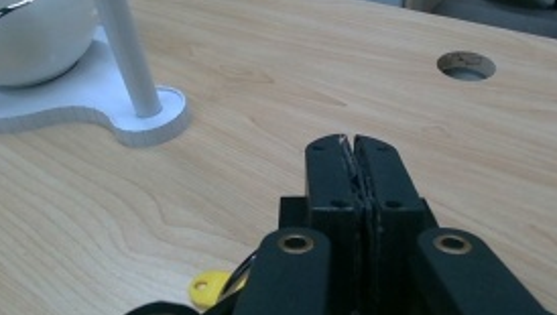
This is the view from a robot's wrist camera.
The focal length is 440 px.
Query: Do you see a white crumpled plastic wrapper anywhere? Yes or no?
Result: no
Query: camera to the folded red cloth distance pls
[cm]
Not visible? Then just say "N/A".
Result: N/A
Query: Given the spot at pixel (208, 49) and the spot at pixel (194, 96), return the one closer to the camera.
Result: That would be the spot at pixel (194, 96).
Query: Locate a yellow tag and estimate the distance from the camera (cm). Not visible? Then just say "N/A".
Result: (210, 289), 23 centimetres
